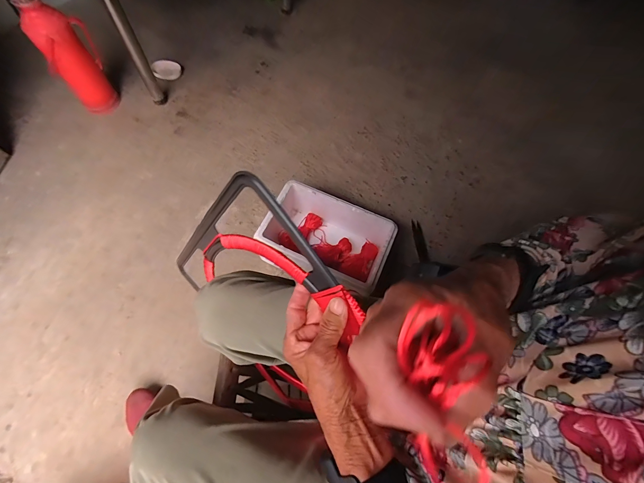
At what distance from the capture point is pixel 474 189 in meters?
1.029

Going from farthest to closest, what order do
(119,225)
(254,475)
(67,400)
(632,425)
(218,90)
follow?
(218,90)
(119,225)
(67,400)
(254,475)
(632,425)

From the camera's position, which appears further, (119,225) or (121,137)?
(121,137)

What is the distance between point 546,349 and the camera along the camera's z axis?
20.2 cm

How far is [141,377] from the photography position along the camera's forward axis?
29.18 inches

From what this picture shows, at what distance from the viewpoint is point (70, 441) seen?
0.675 metres

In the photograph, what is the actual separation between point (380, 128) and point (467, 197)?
1.416ft

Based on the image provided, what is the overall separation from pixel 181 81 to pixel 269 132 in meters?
0.498

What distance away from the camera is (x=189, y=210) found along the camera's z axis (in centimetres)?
97.4

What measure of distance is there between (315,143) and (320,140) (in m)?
0.028

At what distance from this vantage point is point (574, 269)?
0.271 meters

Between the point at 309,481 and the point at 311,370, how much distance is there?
15.2 cm

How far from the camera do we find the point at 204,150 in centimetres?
110.3

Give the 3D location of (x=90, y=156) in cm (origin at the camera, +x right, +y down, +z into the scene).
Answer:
(-84.1, -30.9, 106.6)

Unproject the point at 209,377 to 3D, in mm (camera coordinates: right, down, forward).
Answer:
(-288, 347, 761)

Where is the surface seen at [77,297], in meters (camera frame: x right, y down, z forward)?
(-0.690, 0.157, 0.828)

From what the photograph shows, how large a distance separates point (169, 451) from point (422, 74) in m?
1.582

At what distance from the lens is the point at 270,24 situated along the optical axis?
1.492 metres

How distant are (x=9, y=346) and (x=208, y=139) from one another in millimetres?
848

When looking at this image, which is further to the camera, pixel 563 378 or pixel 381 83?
pixel 381 83

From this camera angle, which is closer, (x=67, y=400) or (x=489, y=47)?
(x=67, y=400)

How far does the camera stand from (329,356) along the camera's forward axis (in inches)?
10.70

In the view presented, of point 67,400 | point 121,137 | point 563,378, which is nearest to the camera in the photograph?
point 563,378
